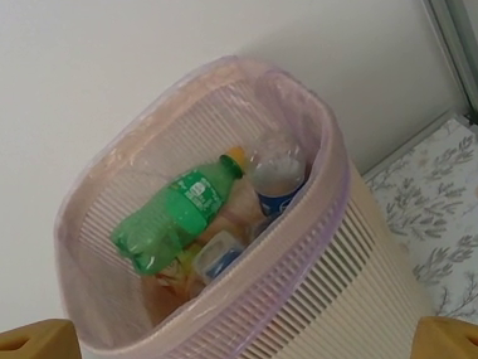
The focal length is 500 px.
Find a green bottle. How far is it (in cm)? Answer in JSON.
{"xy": [172, 217], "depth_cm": 47.2}
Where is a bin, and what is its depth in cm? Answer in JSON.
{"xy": [342, 316], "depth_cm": 37.9}
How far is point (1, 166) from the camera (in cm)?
57.2
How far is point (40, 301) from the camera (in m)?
0.69
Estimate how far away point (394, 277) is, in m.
0.40
